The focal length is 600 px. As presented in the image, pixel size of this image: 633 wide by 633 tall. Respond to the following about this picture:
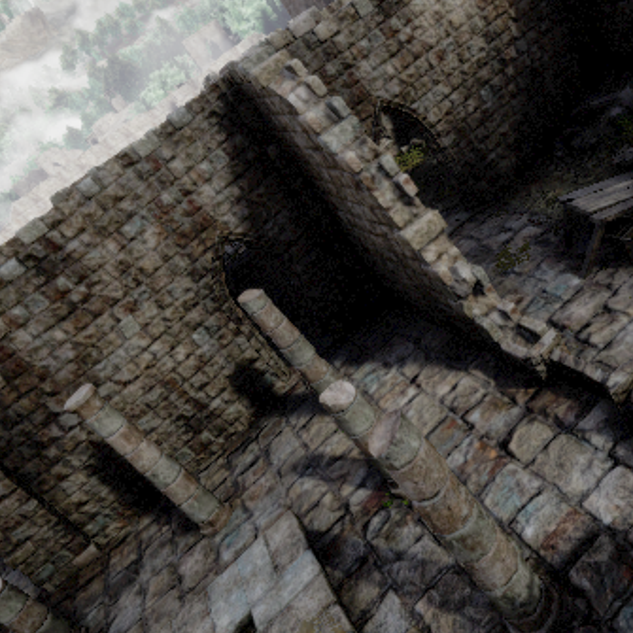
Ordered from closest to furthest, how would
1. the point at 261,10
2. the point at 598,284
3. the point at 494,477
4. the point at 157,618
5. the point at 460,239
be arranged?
the point at 494,477 → the point at 598,284 → the point at 157,618 → the point at 460,239 → the point at 261,10

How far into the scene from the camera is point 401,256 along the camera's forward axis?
11.8m

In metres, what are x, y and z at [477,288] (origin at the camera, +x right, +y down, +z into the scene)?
(3.00, -0.55, 10.86)

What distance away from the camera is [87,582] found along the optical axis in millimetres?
15118

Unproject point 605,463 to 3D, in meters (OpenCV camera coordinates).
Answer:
(4.02, 2.02, 8.12)

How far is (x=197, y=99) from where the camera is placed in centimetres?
1399

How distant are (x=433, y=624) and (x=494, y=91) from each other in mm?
13295

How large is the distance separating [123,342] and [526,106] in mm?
12389

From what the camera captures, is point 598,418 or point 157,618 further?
point 157,618

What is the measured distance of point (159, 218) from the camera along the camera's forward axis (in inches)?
567

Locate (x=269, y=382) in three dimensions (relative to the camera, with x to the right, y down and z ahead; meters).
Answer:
(-1.10, 1.60, 16.17)

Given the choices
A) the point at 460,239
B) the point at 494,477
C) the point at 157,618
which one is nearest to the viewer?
the point at 494,477

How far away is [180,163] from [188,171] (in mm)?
232

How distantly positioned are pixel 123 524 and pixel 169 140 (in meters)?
9.26

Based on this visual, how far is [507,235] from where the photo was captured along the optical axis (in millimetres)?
14713

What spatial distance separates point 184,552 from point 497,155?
12.6 metres

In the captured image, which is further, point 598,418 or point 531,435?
point 531,435

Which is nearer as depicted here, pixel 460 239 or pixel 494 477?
pixel 494 477

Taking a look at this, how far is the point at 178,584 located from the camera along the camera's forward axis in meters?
12.8

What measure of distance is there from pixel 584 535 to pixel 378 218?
628 cm

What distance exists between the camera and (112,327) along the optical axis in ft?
48.4

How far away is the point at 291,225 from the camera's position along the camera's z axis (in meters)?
15.2

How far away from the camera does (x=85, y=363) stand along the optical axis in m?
14.8
